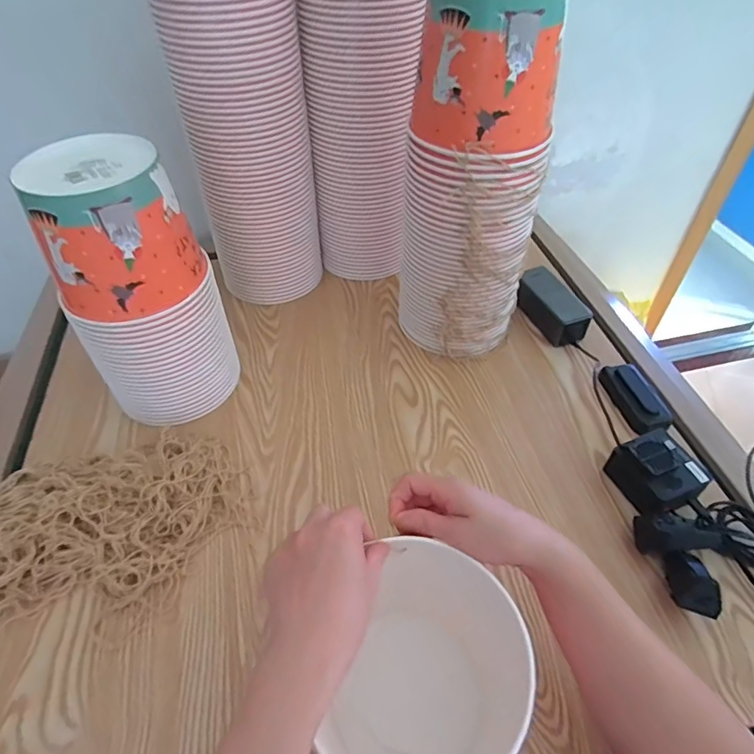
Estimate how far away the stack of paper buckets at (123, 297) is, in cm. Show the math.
Edges: (65, 139), (199, 417)
Physical span ≈ 35.4 cm
Apparent span = √((199 − 65)² + (417 − 139)²) = 309 px
Focal length ≈ 500 px
Distance from the camera = focal length × physical span / apparent span = 500 × 35.4 / 309 = 57.3 cm
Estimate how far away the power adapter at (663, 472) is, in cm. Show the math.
Edges: (627, 441), (684, 505)
Physical span ≈ 9.5 cm
Apparent span = √((684 − 627)² + (505 − 441)²) = 86 px
Distance from the camera = focal length × physical span / apparent span = 500 × 9.5 / 86 = 55.2 cm
